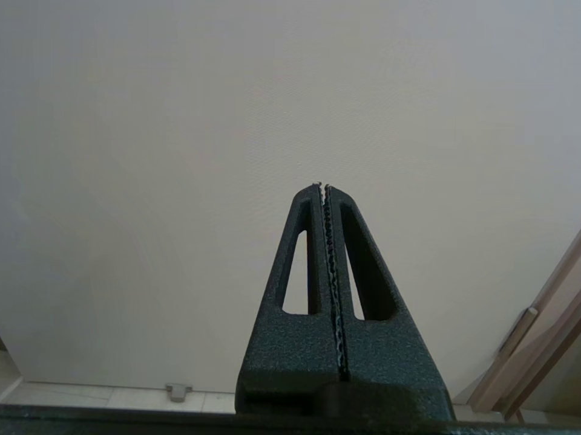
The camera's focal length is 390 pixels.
Query: whats closer to the camera the small doorstop at x=178, y=391 or the surface at x=18, y=110
Tell me briefly.
Result: Closer: the surface at x=18, y=110
Query: Is the surface at x=402, y=41 in excess of 90 cm from the lens? Return a boolean.
Result: false
Query: Using depth, how far is the surface at x=255, y=46 from the small doorstop at x=178, y=391? Tell me briefly.
Result: Just about 67.8 cm.
Query: How far off is the surface at x=21, y=225 from the surface at x=18, y=110? Tell me briefly.
Result: Estimated: 19.3 cm.
Query: i need the depth for the surface at x=309, y=116
Answer in a sentence.
Result: I'd say 45.2 cm.
